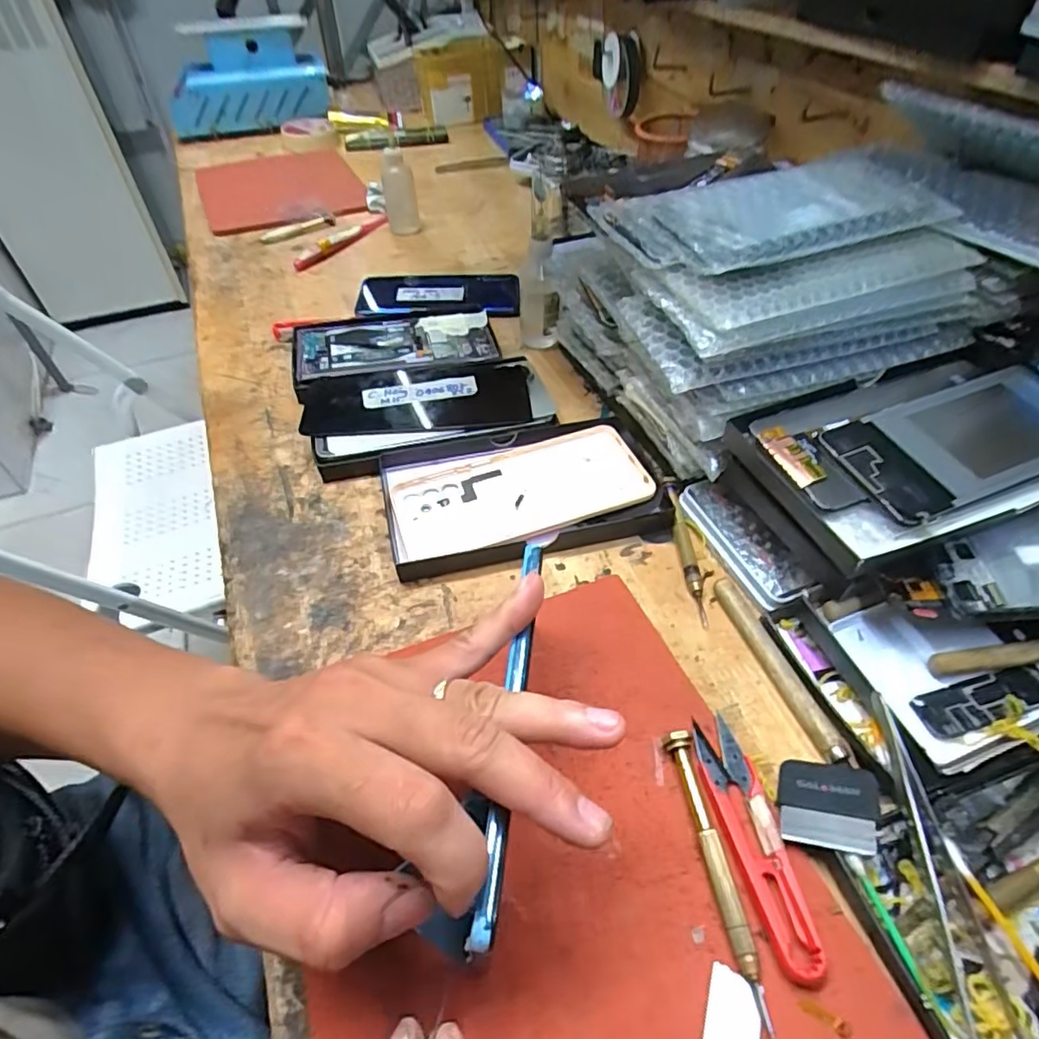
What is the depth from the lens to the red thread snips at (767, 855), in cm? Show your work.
Opposite edges: (699, 725), (804, 987)
Physical span across the line of sight ≈ 11.8 cm
Span in the image = √((804 - 699)² + (987 - 725)²) = 282 px
Focal length ≈ 600 px
Depth = focal length · physical span / span in the image = 600 · 11.8 / 282 = 25.1 cm
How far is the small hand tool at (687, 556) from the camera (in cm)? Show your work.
Opposite edges: (668, 492), (707, 621)
Physical span across the line of sight ≈ 8.2 cm
Span in the image = √((707 - 668)² + (621 - 492)²) = 135 px
Depth = focal length · physical span / span in the image = 600 · 8.2 / 135 = 36.4 cm
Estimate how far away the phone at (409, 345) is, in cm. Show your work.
Opposite edges: (292, 358), (493, 331)
Physical span across the line of sight ≈ 17.2 cm
Span in the image = √((493 - 292)² + (358 - 331)²) = 203 px
Depth = focal length · physical span / span in the image = 600 · 17.2 / 203 = 50.8 cm
